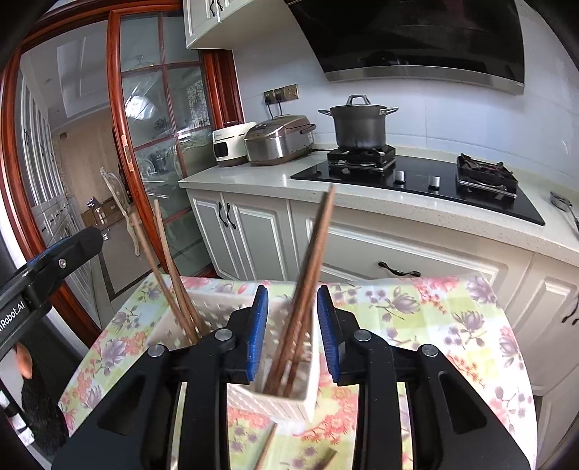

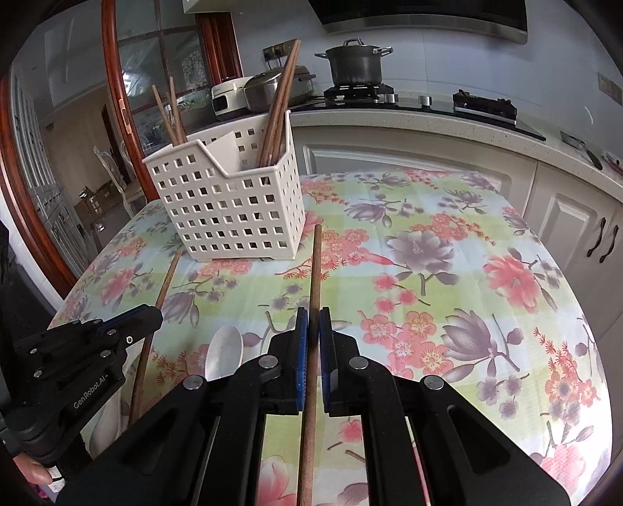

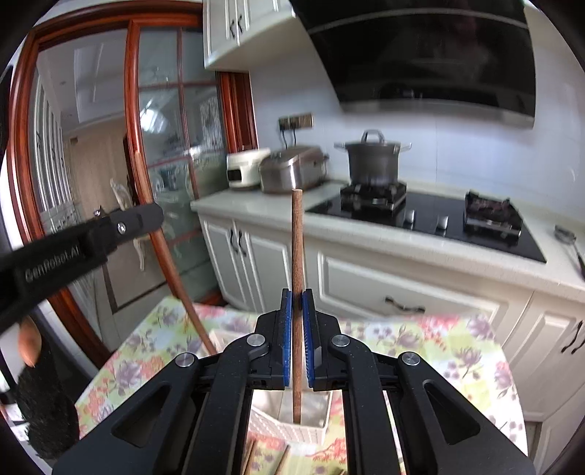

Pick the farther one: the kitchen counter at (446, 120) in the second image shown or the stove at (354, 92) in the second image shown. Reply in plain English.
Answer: Of the kitchen counter at (446, 120) in the second image shown and the stove at (354, 92) in the second image shown, the one farther from the camera is the stove.
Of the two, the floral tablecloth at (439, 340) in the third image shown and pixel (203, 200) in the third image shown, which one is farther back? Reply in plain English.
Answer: Depth comparison of the floral tablecloth at (439, 340) in the third image shown and pixel (203, 200) in the third image shown: the farther is pixel (203, 200) in the third image shown.
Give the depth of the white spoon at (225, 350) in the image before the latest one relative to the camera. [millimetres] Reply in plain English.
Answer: From the lens, the white spoon at (225, 350) in the image before the latest one is about 168 mm away.
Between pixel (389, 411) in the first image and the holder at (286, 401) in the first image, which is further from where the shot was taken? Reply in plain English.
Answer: Of the holder at (286, 401) in the first image and pixel (389, 411) in the first image, the more remote from the camera is the holder at (286, 401) in the first image.
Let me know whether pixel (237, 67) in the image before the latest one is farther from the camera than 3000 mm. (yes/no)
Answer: No
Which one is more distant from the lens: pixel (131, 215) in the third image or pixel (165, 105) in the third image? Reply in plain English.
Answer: Between pixel (131, 215) in the third image and pixel (165, 105) in the third image, the one lying at greater depth is pixel (165, 105) in the third image.
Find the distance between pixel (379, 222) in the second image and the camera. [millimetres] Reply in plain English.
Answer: The estimated depth of pixel (379, 222) in the second image from the camera is 295 mm.
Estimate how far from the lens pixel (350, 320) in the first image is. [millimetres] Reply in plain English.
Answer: The camera's distance to pixel (350, 320) in the first image comes out to 90 mm.
